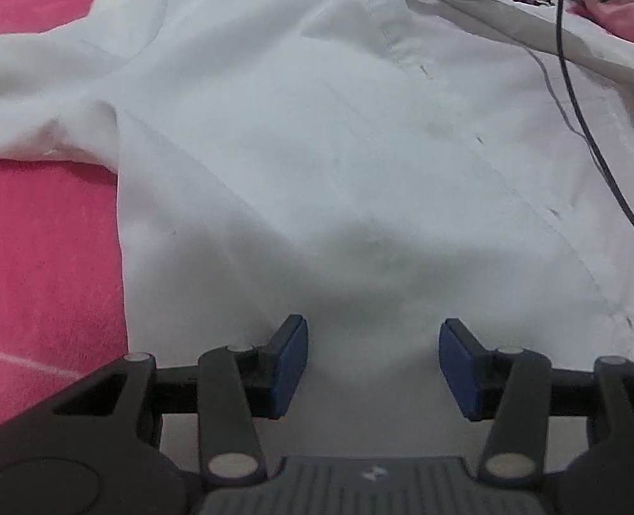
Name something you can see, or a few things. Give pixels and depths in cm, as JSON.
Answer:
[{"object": "white button-up shirt", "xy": [344, 116], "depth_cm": 23.6}]

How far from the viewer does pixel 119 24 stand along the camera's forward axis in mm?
252

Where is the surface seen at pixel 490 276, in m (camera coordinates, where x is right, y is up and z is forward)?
(0.072, -0.009, 0.185)

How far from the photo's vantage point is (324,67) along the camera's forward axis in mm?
263

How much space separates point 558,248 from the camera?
0.657ft

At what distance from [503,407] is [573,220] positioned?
177mm

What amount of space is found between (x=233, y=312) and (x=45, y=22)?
269mm

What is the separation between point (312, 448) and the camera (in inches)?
5.48

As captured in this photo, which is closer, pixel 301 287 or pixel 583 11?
pixel 301 287

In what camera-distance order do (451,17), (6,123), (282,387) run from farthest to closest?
(451,17)
(6,123)
(282,387)

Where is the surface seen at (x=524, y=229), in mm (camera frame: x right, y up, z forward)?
(97, 12, 204)

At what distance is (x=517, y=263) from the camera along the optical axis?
0.191m

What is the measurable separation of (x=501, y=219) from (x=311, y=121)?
0.343 feet

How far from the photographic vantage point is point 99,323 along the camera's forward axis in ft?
0.507

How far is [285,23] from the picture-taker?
0.280 metres

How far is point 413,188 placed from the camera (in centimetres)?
21.1

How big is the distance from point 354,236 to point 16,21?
294mm

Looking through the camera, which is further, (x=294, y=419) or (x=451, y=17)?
(x=451, y=17)
